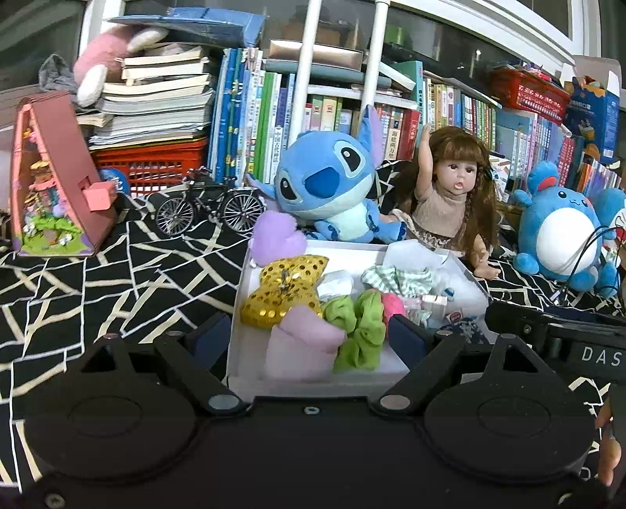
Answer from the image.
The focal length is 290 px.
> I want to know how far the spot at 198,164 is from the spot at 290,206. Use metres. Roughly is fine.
~0.17 m
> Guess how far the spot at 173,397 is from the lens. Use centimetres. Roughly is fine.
~6 cm
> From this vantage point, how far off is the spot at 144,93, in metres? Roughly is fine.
~0.35 m
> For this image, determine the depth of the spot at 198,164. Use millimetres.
~427 mm
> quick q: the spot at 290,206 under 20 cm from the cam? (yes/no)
no
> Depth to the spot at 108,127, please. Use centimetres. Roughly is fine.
~37 cm
